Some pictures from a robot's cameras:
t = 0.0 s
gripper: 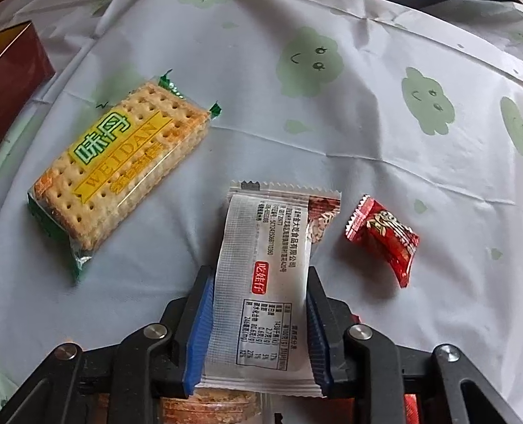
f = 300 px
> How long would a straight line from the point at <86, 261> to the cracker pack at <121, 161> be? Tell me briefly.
Roughly 4.8cm in a straight line.
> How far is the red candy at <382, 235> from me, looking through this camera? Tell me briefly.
12.3cm from the camera.
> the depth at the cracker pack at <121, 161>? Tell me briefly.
12.4cm, roughly.
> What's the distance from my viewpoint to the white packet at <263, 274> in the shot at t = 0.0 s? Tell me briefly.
Estimated at 10.8cm.
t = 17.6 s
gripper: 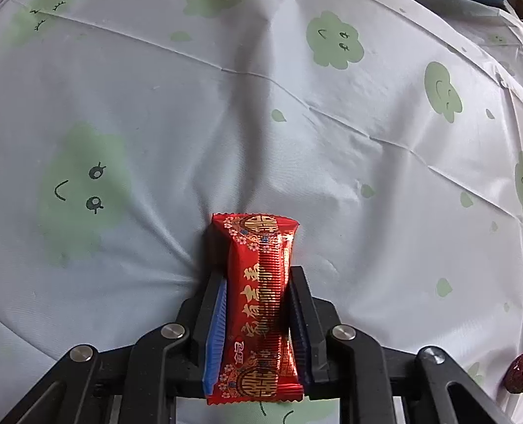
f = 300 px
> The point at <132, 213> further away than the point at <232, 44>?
No
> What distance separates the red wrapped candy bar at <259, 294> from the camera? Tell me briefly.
Looks like 10.6cm.
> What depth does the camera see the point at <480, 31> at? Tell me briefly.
Estimated at 45.2cm.
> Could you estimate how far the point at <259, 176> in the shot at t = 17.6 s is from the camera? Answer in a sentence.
It's about 13.6cm away.
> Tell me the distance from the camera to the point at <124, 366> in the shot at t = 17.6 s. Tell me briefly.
6.9cm.
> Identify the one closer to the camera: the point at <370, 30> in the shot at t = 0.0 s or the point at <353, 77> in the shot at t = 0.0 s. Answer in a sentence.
The point at <353, 77> in the shot at t = 0.0 s is nearer.
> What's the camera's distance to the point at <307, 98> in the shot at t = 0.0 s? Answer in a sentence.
It's roughly 16.9cm from the lens.
